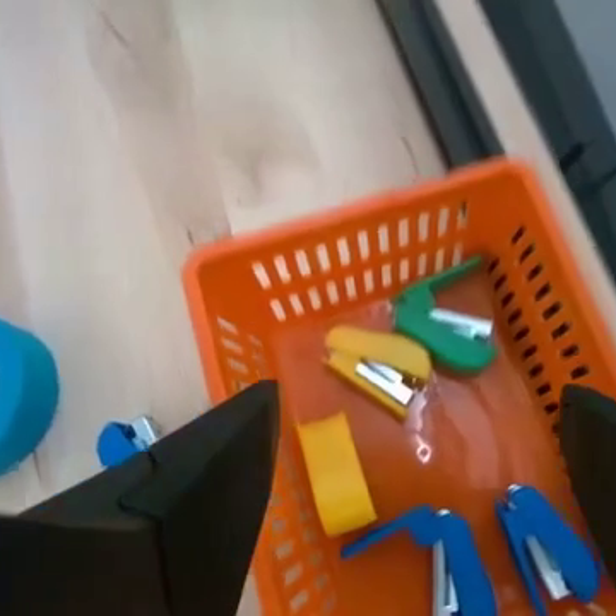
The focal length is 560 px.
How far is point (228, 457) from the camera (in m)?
0.078
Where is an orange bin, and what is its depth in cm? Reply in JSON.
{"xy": [305, 276], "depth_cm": 19.3}
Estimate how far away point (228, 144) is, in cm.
24.5
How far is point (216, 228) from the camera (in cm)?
23.4
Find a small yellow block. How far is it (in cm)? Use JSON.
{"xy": [339, 488], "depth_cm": 17.8}
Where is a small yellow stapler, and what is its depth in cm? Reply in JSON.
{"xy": [380, 360], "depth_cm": 19.7}
